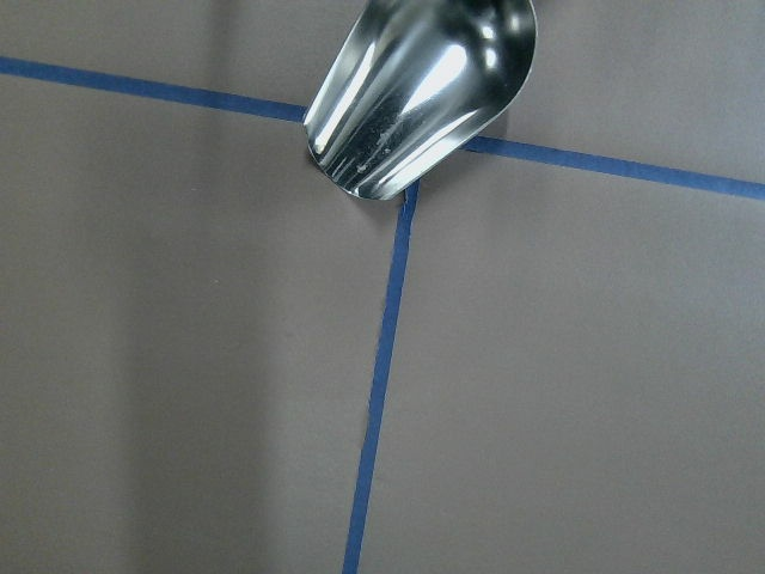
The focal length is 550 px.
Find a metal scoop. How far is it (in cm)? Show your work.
Pixel: (426, 71)
Edges: (344, 43), (487, 123)
Apparent size = sqrt((487 - 344)**2 + (123 - 43)**2) = 164 px
True size ~ 9.3 cm
Depth = focal length * true size / apparent size = 550 * 9.3 / 164 = 31.2 cm
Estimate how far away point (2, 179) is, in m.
0.34
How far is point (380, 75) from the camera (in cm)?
32.0
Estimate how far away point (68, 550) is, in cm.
36.2
